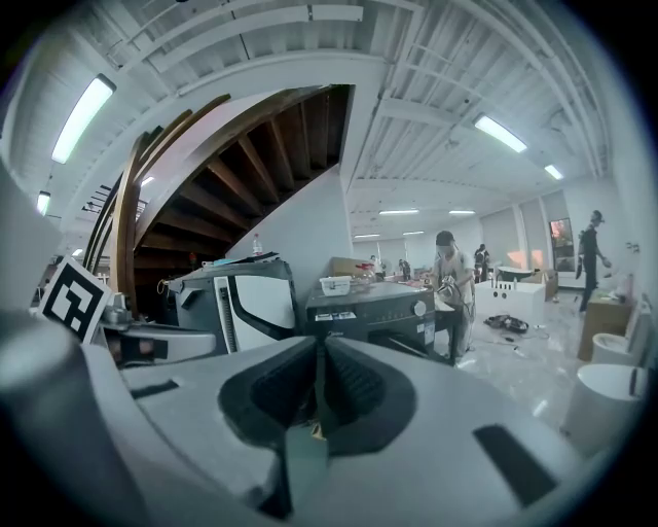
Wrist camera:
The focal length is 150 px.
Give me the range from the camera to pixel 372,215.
about 4385 millimeters

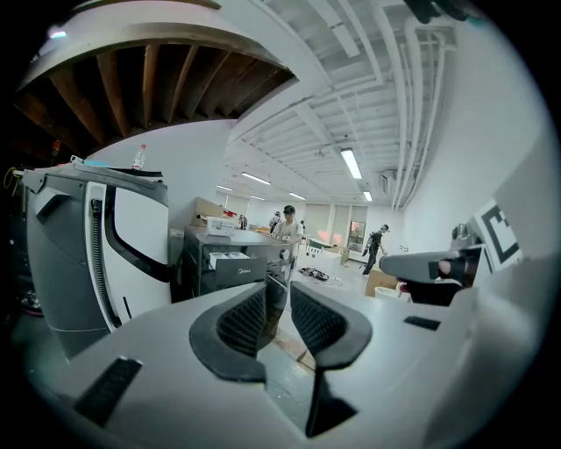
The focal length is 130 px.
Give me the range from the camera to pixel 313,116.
about 1536 millimeters

